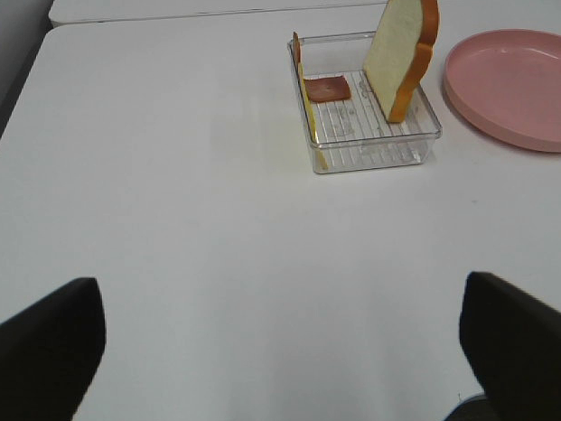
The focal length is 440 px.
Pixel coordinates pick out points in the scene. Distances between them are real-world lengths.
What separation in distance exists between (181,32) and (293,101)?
8.81 inches

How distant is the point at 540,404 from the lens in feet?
0.30

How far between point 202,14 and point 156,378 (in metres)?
0.54

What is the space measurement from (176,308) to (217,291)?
0.04 m

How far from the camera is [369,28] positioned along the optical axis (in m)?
0.64

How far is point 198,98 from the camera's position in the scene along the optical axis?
1.808 ft

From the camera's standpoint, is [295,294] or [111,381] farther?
[295,294]

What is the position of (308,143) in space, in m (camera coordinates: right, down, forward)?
(0.031, -0.075, 0.492)

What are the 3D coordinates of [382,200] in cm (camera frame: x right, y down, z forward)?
(10.3, -1.1, 45.0)

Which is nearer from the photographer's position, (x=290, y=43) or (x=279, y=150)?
(x=279, y=150)

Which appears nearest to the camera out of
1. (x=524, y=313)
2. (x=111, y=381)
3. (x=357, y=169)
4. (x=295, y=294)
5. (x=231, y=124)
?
(x=524, y=313)

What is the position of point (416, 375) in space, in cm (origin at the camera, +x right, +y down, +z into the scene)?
(10.2, 12.4, 34.5)

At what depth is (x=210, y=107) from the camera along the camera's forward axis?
1.772 ft

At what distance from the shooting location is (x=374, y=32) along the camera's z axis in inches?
21.38

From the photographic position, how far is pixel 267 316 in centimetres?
37.5

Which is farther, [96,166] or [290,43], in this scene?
[290,43]

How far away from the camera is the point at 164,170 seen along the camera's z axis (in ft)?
1.57

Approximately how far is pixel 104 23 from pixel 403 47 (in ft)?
1.47

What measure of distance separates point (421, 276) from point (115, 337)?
0.859 feet

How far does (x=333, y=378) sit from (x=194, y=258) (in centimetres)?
15.9

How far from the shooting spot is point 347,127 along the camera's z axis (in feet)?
1.69

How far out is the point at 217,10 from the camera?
2.219ft

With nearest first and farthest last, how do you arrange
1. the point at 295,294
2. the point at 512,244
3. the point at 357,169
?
1. the point at 295,294
2. the point at 512,244
3. the point at 357,169
